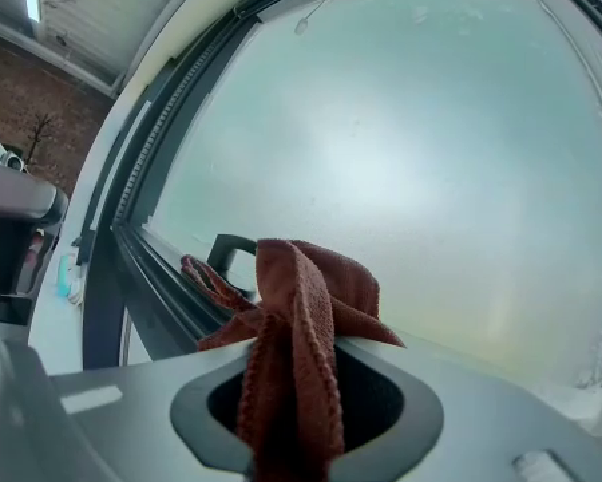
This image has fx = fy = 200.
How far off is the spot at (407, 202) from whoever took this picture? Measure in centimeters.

Around 15.3 cm.

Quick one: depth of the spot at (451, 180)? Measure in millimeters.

Estimated at 137 mm.

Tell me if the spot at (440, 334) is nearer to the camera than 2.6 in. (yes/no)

no

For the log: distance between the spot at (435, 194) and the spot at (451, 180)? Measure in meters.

Estimated: 0.019 m.

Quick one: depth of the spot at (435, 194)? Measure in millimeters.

Close to 142 mm.

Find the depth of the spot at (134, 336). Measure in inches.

Around 18.7 in.

